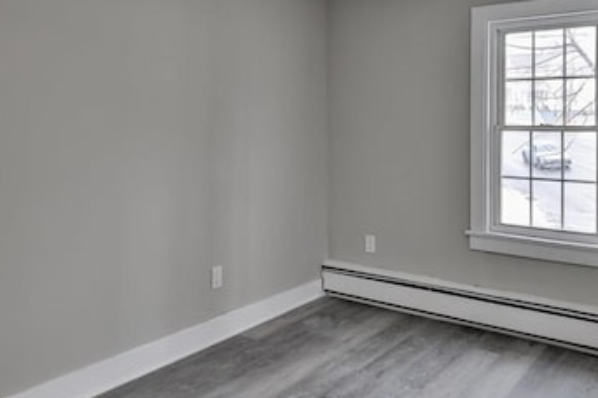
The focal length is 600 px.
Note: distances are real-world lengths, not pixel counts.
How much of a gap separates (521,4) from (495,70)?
17.4 inches

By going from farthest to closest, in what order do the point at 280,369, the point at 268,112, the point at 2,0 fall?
the point at 268,112 → the point at 280,369 → the point at 2,0

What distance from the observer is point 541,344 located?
11.9ft

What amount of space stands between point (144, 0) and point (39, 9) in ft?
1.95

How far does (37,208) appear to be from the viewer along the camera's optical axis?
2.84 meters

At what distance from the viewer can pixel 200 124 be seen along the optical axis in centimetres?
358

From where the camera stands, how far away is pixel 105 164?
3.10 meters

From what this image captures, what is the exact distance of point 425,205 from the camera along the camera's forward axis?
4.17 m

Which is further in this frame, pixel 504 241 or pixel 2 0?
pixel 504 241

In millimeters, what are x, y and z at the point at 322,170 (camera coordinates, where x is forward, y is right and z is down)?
(4615, 188, -229)

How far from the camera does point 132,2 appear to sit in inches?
123

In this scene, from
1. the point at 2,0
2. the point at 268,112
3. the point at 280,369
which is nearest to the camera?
the point at 2,0

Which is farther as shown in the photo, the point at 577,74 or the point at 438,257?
the point at 438,257

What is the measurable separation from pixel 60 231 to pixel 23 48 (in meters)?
0.87

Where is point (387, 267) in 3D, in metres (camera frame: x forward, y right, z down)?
(4.40, 0.65, 0.50)

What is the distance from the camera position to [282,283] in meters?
4.31

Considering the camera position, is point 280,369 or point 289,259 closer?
point 280,369

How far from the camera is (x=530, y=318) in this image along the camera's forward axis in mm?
3708

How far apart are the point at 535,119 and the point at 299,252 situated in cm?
190

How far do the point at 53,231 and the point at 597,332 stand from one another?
3001 millimetres

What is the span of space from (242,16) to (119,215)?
1495mm

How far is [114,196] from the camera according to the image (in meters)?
3.16

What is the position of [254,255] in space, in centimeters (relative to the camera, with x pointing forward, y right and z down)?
(406, -29, 37)
